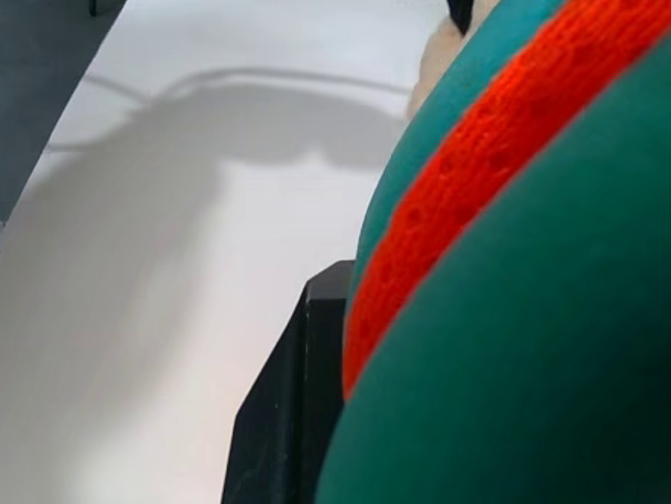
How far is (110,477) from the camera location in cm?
25.3

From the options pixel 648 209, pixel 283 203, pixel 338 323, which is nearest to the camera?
pixel 648 209

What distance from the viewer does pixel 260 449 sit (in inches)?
2.58

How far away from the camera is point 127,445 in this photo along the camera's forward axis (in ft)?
0.861

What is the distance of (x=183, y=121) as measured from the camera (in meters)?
0.403

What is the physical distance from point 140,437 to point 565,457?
0.247 meters

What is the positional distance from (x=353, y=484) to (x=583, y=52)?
4.4 cm

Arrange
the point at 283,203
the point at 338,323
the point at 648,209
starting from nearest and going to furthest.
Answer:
the point at 648,209 → the point at 338,323 → the point at 283,203

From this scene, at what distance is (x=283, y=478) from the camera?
62 millimetres

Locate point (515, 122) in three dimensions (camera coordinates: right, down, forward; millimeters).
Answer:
(16, -11, 52)

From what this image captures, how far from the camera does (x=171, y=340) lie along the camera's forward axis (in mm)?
297

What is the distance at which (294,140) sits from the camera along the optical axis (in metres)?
0.403

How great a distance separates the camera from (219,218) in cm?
35.0

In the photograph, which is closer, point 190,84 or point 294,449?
point 294,449

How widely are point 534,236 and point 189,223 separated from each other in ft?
1.025

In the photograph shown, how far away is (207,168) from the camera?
37.5 centimetres

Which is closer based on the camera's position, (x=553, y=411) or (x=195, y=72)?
(x=553, y=411)

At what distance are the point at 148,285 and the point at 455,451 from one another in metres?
0.284

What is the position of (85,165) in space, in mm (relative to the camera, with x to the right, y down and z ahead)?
(-154, -54, 367)

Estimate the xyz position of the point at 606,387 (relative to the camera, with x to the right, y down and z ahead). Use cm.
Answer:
(2.2, 1.1, 4.9)

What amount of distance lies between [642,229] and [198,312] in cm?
28.0

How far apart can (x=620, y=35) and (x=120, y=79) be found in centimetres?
43.5
